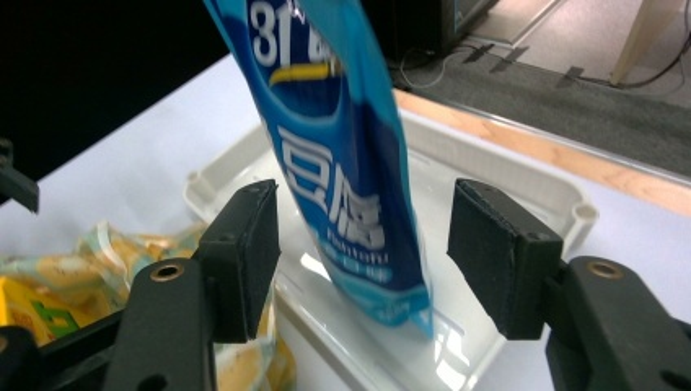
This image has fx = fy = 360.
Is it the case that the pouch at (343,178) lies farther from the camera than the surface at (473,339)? Nope.
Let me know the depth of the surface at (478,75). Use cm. 148.9 cm.
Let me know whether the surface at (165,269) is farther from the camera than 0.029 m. Yep.
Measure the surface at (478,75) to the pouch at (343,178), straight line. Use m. 1.527 m.
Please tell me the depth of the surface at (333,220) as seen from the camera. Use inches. 7.2 in.
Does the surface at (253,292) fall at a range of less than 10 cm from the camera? Yep.
